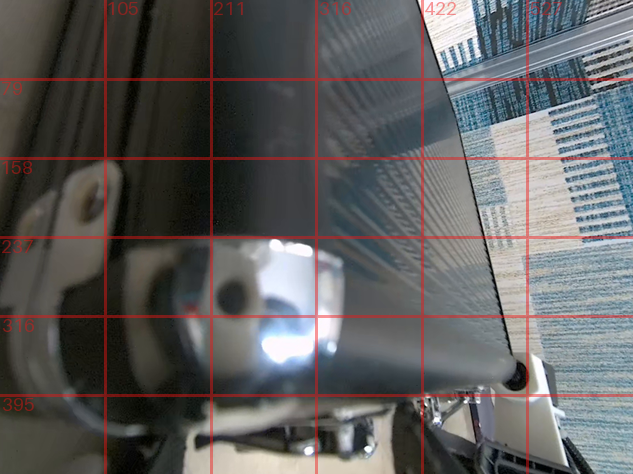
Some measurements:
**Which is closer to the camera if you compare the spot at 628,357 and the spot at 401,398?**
the spot at 401,398

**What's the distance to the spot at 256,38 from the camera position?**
approximately 6.5 cm

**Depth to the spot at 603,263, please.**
approximately 59.6 cm

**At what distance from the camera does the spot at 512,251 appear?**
approximately 65.1 cm

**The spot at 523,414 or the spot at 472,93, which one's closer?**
the spot at 523,414

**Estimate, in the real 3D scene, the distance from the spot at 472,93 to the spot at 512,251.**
approximately 27.0 cm

